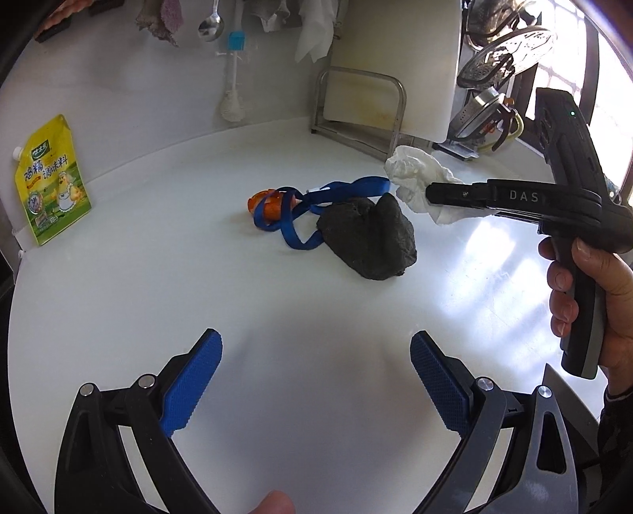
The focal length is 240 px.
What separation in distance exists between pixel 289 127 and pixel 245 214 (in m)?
0.321

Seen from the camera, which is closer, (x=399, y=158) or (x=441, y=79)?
(x=399, y=158)

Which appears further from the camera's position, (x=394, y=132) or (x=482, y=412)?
(x=394, y=132)

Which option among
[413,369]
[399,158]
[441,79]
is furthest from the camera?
[441,79]

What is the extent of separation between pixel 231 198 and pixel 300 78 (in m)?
0.339

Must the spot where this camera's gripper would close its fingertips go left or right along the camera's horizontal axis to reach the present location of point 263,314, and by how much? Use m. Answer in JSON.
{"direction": "left", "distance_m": 0.040}

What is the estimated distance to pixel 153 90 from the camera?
9.43 inches

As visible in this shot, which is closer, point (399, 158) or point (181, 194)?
point (399, 158)

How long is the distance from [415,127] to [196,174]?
0.369 metres

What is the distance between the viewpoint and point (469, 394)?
0.203 feet

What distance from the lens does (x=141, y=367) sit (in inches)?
5.11

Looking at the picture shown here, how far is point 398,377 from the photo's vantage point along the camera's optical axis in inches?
5.93

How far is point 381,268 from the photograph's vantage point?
20.7 cm

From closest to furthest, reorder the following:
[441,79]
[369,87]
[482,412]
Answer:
[482,412], [441,79], [369,87]

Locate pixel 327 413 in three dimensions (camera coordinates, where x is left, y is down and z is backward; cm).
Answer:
(-0.7, 9.3, -13.1)

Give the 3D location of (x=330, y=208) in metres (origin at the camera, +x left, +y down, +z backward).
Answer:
(-0.014, -0.055, -0.235)

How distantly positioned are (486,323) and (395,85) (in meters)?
0.384

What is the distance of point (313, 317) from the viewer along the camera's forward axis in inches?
7.09

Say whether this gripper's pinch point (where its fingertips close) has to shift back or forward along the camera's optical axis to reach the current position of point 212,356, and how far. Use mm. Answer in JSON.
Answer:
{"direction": "back", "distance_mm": 31}

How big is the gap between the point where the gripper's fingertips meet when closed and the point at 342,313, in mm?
58

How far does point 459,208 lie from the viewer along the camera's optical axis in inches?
6.81

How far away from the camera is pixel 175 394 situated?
0.209ft

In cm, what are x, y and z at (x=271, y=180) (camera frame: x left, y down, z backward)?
(6.4, -11.9, -32.4)

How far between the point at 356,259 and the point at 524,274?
25.7 cm

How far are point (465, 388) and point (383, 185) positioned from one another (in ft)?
0.656

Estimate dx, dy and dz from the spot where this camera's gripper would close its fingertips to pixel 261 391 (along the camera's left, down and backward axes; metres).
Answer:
(0.035, 0.046, -0.006)

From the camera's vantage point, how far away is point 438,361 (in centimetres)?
8.4
